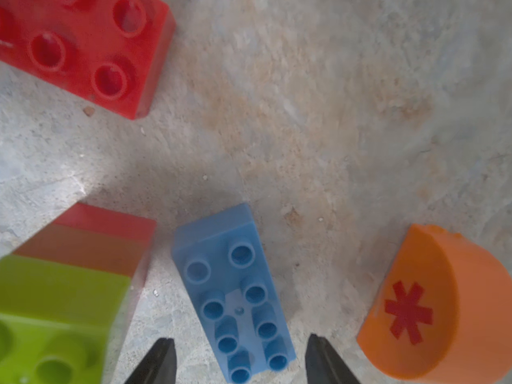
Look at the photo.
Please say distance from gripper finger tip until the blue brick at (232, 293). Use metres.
0.017
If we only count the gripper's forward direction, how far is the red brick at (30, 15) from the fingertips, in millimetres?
24
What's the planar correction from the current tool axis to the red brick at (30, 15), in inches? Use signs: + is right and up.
-2.3, 3.7
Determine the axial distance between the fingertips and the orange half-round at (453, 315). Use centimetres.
1.0
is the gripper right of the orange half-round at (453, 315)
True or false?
False
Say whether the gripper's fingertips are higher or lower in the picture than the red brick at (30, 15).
Lower
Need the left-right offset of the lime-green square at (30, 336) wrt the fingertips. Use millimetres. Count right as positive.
-45
